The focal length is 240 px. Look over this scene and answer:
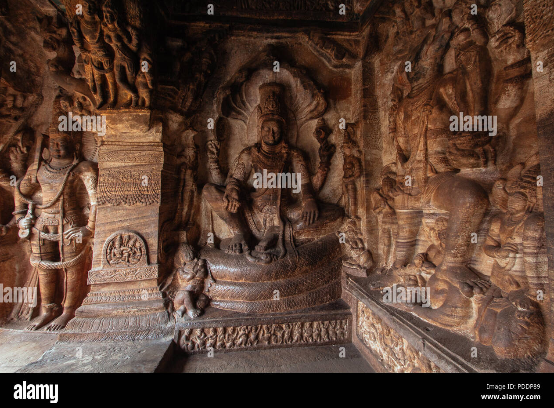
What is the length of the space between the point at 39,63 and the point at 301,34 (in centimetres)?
429

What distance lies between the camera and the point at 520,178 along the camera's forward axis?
206 centimetres

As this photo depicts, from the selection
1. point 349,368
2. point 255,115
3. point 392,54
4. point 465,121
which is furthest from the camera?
point 255,115

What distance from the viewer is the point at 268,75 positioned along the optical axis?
14.4 ft

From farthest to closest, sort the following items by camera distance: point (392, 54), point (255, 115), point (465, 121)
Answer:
point (255, 115) → point (392, 54) → point (465, 121)

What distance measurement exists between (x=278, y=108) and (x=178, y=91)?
1601 millimetres

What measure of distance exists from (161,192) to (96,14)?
7.44 feet

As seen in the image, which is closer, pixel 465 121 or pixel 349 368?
pixel 465 121

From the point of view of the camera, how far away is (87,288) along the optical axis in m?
3.84

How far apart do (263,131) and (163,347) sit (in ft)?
11.2

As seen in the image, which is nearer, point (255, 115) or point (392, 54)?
point (392, 54)

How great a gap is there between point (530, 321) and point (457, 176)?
1391 mm

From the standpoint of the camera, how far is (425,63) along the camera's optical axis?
2910 millimetres

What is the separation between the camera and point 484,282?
2.20m

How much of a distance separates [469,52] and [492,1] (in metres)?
0.41

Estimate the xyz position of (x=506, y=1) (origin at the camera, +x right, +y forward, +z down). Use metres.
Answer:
(2.00, 2.09, -1.76)

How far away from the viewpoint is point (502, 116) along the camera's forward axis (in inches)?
88.9

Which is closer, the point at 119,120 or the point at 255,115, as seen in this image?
the point at 119,120

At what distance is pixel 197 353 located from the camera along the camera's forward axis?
3.22 metres

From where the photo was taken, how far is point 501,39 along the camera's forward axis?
2.11 m

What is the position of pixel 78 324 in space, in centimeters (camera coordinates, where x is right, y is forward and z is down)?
(-257, 314, 155)

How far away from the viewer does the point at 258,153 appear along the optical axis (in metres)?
4.15
